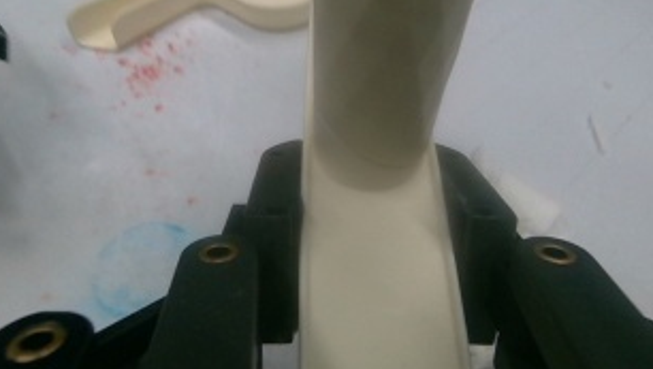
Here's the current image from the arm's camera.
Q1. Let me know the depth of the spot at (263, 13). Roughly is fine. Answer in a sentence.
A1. The spot at (263, 13) lies at roughly 0.28 m from the camera.

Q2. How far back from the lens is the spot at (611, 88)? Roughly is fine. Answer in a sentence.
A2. The camera sees the spot at (611, 88) at a depth of 0.27 m.

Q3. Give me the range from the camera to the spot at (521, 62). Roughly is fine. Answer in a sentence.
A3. Along the camera's viewing axis, the spot at (521, 62) is 0.28 m out.

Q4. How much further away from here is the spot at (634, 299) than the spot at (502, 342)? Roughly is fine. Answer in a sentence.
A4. The front-to-back separation from the spot at (502, 342) back to the spot at (634, 299) is 0.11 m.

